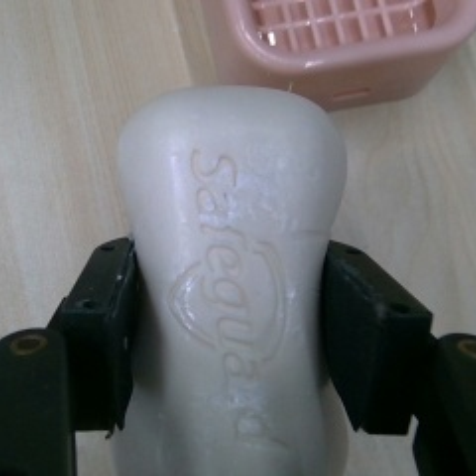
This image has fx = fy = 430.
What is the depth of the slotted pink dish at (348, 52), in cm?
14.4
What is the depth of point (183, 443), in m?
0.07
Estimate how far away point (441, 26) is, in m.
0.14
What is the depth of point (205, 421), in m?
0.07
